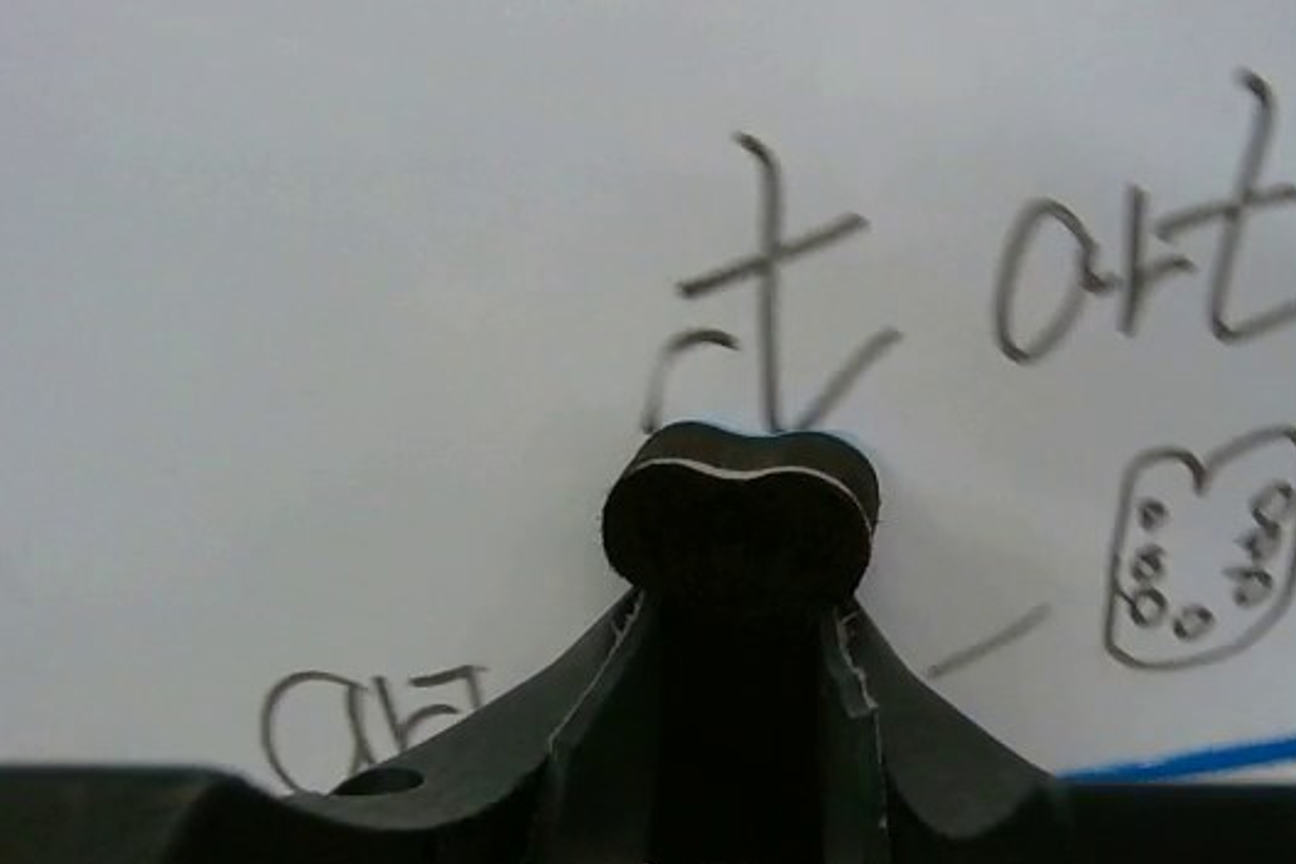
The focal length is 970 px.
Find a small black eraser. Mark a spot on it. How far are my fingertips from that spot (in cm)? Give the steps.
Where the fingertips would meet: at (740, 610), depth: about 14.9 cm
Small black eraser: at (740, 514), depth: about 13.2 cm
Ahead = object depth - fingertip depth = 13.2 - 14.9 = -1.7 cm
Right of the fingertips: about 0.1 cm
Down from the fingertips: about -1.5 cm
Total distance = sqrt(ahead^2 + right^2 + down^2) = sqrt((-1.7)^2 + 0.1^2 + (-1.5)^2) = 2.3 cm
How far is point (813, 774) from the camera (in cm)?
14.6
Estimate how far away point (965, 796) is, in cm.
7.3
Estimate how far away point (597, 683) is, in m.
0.102
